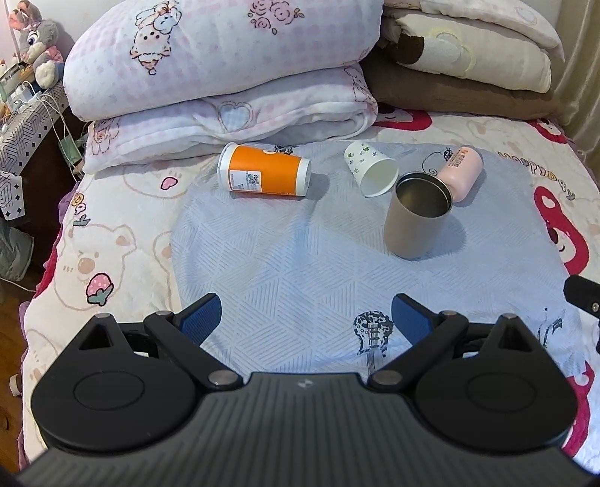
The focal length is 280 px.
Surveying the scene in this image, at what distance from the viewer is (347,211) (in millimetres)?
435

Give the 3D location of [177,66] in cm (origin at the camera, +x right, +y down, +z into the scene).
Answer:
(-21.1, -27.8, 37.6)

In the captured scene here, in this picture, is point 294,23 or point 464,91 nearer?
point 294,23

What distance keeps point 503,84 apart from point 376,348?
0.716 meters

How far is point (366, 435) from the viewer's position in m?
0.042

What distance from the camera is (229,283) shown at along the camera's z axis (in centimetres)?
37.5

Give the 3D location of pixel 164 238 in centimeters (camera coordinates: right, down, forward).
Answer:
(-23.9, 1.1, 44.0)

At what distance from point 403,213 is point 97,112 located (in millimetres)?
568

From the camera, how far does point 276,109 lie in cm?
48.1

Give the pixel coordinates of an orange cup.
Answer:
(264, 175)

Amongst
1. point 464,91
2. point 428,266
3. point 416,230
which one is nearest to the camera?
point 416,230

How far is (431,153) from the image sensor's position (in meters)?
0.502

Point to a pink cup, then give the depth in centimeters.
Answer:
(460, 171), 39.6 centimeters

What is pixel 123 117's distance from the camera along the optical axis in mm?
449

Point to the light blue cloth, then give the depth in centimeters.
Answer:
(300,262), 38.7 centimeters

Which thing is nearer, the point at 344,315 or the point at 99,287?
the point at 344,315

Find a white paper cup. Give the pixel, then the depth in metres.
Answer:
(369, 173), 0.413 metres

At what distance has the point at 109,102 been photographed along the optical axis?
387 mm

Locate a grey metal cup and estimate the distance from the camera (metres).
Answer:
(416, 219), 0.308 metres

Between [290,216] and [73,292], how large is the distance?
43.1cm

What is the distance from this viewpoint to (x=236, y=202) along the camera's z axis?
460 millimetres
